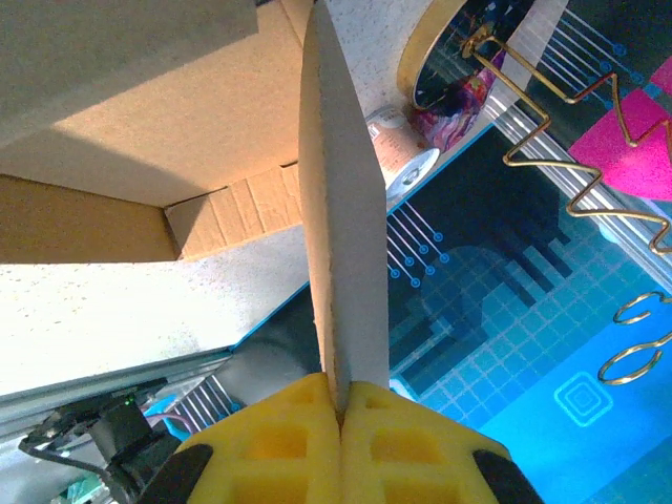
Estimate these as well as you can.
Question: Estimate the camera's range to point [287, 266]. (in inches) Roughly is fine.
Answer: About 24 in.

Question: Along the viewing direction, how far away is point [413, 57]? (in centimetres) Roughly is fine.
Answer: About 33 cm.

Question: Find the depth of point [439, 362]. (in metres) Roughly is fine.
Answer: About 0.77 m.

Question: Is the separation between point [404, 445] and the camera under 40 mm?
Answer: No.

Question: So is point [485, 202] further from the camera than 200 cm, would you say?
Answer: No.

